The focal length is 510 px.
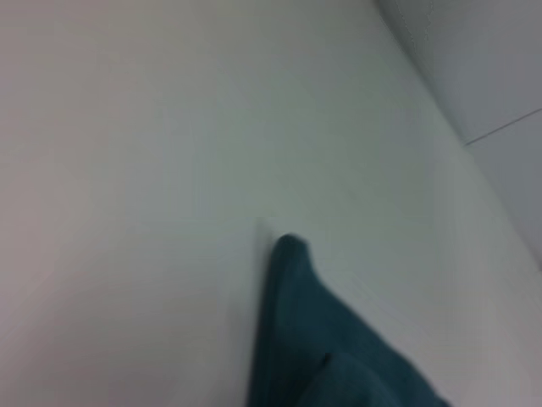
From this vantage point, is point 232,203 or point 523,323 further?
point 523,323

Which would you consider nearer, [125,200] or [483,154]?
[125,200]

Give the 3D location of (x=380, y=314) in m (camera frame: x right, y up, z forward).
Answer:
(0.074, -0.069, 0.334)

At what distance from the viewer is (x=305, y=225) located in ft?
0.993

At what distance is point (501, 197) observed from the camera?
102.5 cm

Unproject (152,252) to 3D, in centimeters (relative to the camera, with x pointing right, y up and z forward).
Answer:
(-4.2, -1.7, 19.0)

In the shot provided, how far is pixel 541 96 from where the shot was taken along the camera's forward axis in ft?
2.915

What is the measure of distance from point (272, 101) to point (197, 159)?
11.7cm

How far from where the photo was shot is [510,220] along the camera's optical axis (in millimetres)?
1044

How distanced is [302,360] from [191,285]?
0.066 m

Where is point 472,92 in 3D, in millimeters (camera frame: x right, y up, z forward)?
(360, 199, 909)

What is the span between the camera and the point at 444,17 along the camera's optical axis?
2.749 feet

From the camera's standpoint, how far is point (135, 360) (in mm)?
164

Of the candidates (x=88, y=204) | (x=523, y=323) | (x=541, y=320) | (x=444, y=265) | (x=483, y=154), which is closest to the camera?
(x=88, y=204)

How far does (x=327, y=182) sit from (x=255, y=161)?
0.285 ft

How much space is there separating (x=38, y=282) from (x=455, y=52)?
0.862 metres

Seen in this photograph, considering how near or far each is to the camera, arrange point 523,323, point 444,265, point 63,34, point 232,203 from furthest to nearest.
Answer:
1. point 523,323
2. point 444,265
3. point 232,203
4. point 63,34

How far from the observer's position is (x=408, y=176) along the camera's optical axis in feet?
1.773

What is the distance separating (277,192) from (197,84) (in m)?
0.073

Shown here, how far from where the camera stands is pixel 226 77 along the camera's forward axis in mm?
301

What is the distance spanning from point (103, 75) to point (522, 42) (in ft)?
2.680

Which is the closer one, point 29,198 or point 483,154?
point 29,198

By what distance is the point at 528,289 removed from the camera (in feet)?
2.810
